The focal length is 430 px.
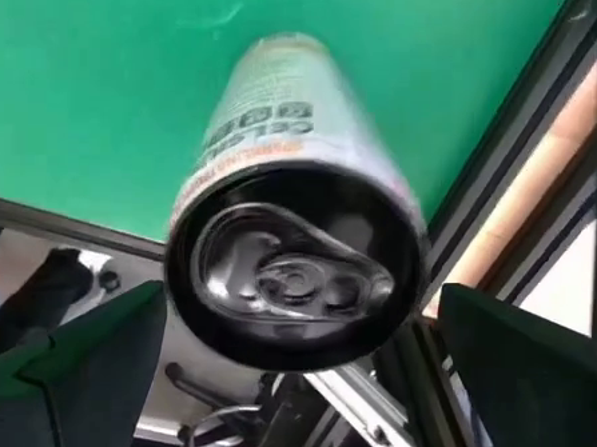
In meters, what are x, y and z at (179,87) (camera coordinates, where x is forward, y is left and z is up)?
(0.216, 0.061, 0.069)

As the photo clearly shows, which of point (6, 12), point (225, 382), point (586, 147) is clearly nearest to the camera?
point (6, 12)

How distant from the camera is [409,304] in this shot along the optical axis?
0.092m

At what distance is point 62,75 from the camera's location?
209 millimetres

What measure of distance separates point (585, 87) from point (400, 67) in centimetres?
8.7

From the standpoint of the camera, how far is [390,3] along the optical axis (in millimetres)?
200

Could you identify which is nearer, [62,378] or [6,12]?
[62,378]

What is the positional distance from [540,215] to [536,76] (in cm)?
7.8

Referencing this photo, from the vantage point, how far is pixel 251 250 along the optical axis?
8.7 centimetres

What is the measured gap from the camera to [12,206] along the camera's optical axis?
245 millimetres

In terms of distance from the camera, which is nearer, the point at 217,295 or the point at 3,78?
the point at 217,295

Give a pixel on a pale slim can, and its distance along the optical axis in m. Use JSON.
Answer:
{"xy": [287, 171], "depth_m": 0.084}

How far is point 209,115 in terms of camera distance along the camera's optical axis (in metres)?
0.224

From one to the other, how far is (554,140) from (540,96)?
0.029m

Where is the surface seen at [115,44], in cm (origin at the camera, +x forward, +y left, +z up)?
(20.3, 8.9, 8.7)

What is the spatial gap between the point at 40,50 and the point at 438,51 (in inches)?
7.64

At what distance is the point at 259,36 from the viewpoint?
0.672ft

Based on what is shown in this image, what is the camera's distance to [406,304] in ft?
0.303
